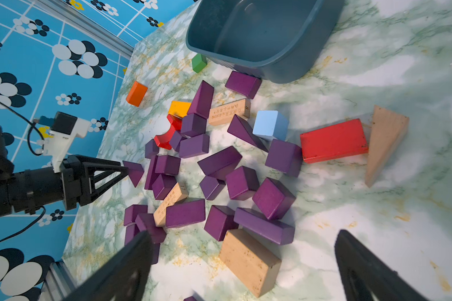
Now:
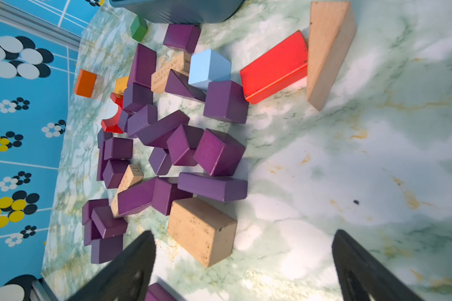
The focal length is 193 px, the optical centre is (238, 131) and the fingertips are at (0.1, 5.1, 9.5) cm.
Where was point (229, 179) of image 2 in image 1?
[281, 224]
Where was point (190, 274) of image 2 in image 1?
[228, 296]
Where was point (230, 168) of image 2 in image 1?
[281, 214]
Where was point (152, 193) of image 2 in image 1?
[206, 217]
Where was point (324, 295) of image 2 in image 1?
out of view
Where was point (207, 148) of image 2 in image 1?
[266, 194]
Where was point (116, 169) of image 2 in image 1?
[165, 184]
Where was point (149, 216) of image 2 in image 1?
[191, 233]
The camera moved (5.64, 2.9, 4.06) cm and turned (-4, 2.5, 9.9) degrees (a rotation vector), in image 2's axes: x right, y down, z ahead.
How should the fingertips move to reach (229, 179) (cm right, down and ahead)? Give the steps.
Match in image 1: (281, 224)
Lens distortion: small
With the camera's turn undone = (281, 224) rotated by (4, -2.5, -9.9) degrees = (285, 200)
Shift in x = 285 - 229 = 56 px
Pixels from centre = 285 - 238 = 47 px
Depth = (focal length * move right - pixels from centre * move ahead) / shift = (193 * 5.64 - 47 * 4.06) / 56 = (1088.52 - 190.82) / 56 = 897.7 / 56 = 16.0 cm
Right of the camera ~ -0.7 cm
Down from the camera ~ 3.8 cm
From the fingertips = (right, down, depth) - fingertips = (-0.7, 3.8, 16.0) - (0.1, 5.1, 9.5) = (-0.8, -1.3, 6.5) cm
Would the fingertips close on that exact spot? no
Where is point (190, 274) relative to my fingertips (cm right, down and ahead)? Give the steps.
Match in image 1: (228, 296)
Lens distortion: small
With the camera's turn undone = (228, 296) rotated by (4, -2.5, -9.9) degrees = (246, 274)
Shift in x = 246 - 190 = 56 px
Pixels from centre = 246 - 238 = 8 px
Depth = (focal length * move right - pixels from centre * move ahead) / shift = (193 * 5.64 - 8 * 4.06) / 56 = (1088.52 - 32.48) / 56 = 1056.04 / 56 = 18.9 cm
Right of the camera ~ -4.8 cm
Down from the camera ~ 13.2 cm
From the fingertips = (right, down, depth) - fingertips = (-4.8, 13.2, 18.9) - (0.1, 5.1, 9.5) = (-4.9, 8.1, 9.4) cm
Would the fingertips close on that exact spot? no
